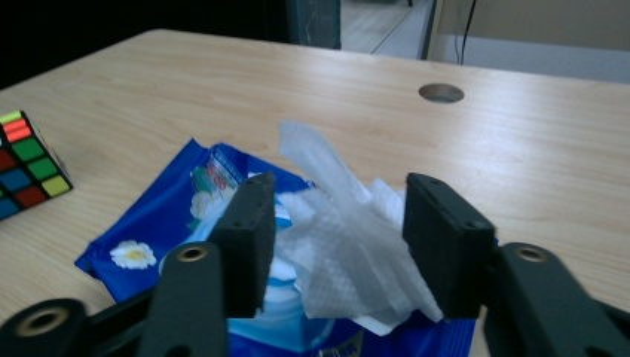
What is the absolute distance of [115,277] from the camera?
17.4 centimetres

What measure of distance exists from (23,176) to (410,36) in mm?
2386

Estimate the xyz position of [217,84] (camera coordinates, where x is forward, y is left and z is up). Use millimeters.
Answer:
(420, 125, 123)

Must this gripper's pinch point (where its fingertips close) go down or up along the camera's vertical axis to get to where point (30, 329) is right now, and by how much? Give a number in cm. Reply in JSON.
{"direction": "down", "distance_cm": 1.7}

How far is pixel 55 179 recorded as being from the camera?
26.6 cm

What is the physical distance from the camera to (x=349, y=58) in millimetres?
456

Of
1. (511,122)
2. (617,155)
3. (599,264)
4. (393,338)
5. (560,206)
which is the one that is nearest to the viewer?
(393,338)

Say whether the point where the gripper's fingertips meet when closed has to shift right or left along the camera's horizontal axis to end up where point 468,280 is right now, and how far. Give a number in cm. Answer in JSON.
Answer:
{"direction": "right", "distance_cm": 2.6}

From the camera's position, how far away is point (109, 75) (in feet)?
1.52

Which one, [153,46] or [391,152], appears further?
[153,46]

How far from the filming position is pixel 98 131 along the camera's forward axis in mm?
349

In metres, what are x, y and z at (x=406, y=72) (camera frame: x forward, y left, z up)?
(0.415, -0.119, 0.137)

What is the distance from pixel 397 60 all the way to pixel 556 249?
12.51 inches

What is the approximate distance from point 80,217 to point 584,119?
459mm

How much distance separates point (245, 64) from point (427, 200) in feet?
1.42

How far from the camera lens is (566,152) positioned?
0.909ft

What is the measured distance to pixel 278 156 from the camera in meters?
0.30

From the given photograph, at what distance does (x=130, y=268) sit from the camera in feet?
0.59

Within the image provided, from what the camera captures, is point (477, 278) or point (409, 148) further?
point (409, 148)

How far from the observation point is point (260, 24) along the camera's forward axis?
4.591 ft

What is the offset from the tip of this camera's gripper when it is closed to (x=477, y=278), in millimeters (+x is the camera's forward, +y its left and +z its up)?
(-40, -28, -16)

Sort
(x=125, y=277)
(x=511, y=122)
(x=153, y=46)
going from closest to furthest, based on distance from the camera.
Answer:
1. (x=125, y=277)
2. (x=511, y=122)
3. (x=153, y=46)

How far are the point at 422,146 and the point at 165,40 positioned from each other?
499 mm

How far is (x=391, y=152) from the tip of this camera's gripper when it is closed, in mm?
191

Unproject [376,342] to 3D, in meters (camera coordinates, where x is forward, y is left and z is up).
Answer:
(0.149, -0.029, -0.076)

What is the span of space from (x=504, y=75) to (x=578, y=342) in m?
0.42

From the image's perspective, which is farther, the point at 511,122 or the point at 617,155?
the point at 511,122
